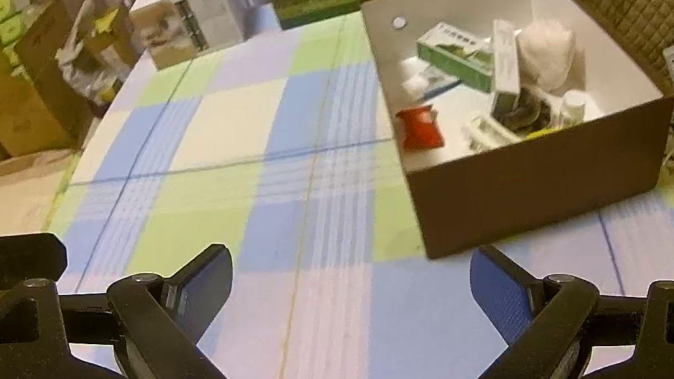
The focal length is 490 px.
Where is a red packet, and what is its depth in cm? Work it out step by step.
Pixel: (420, 129)
Edge pixels: (415, 105), (425, 150)
Span in pixels = sqrt((425 - 415)^2 + (150 - 105)^2) = 46 px
True span ≈ 5.6 cm
Depth = focal length * true span / span in pixels = 490 * 5.6 / 46 = 59.7 cm
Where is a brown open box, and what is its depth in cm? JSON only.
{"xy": [537, 200], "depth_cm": 40.3}
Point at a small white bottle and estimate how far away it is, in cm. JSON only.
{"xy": [573, 105], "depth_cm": 47.2}
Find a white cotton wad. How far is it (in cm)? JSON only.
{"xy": [548, 52], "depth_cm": 52.6}
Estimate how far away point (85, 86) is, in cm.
129.5
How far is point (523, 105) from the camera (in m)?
0.514
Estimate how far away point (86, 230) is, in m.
0.595
